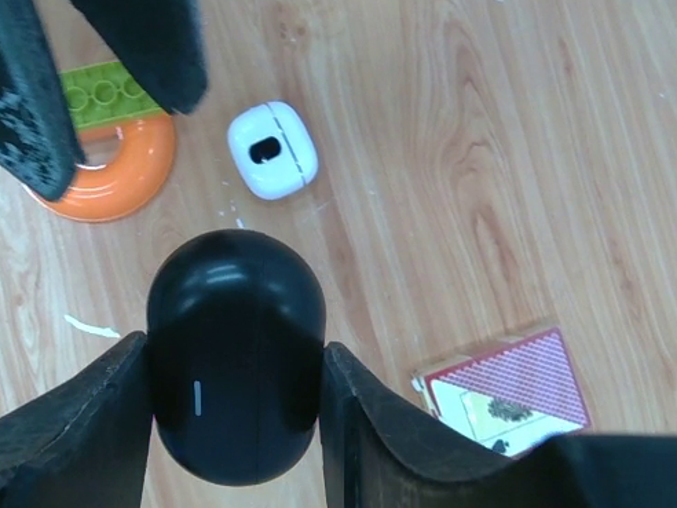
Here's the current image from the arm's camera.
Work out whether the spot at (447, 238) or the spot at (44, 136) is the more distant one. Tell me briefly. Farther: the spot at (447, 238)
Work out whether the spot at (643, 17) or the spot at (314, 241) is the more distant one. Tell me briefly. Farther: the spot at (643, 17)
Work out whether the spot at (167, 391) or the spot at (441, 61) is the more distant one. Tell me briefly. Farther: the spot at (441, 61)
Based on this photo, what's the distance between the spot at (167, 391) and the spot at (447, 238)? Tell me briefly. Estimated: 27.8 cm.
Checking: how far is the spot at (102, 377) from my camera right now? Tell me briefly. Depth: 11.0 cm.
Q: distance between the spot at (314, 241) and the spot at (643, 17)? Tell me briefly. Looks like 26.5 cm.
